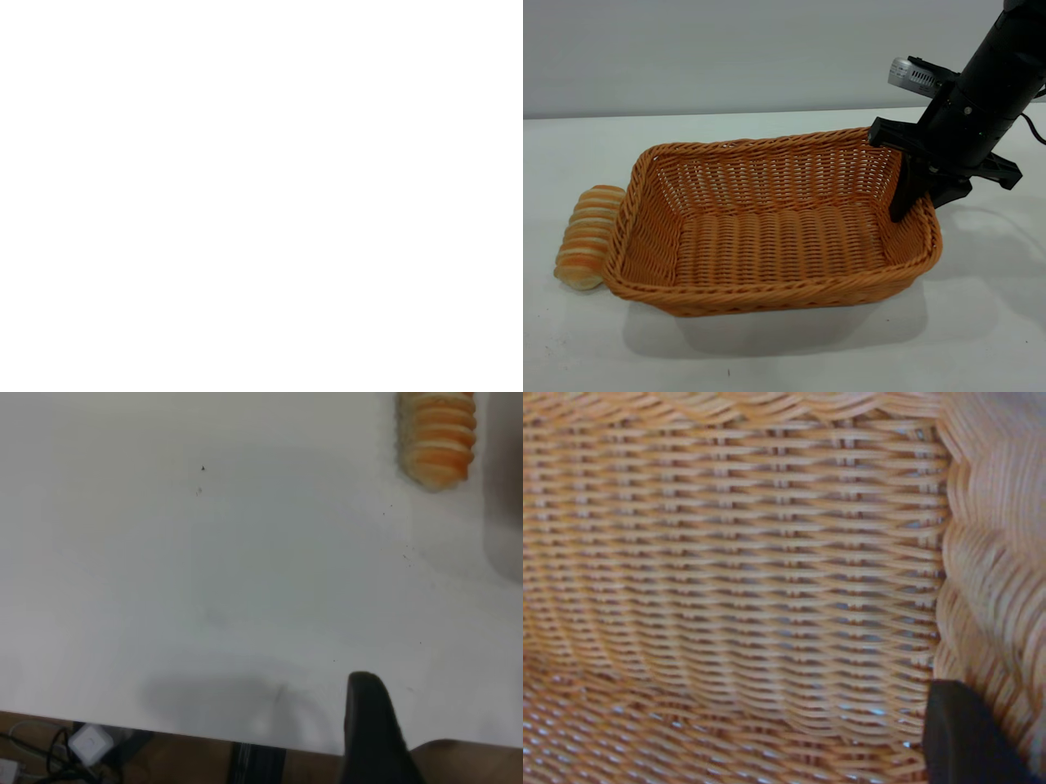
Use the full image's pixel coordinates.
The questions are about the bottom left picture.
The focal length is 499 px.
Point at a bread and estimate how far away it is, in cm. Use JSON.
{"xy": [437, 432], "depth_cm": 42.9}
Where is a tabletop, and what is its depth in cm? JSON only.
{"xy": [204, 572], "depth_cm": 43.4}
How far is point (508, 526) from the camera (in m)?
0.457
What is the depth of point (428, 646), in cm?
43.1
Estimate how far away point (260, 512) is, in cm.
44.8
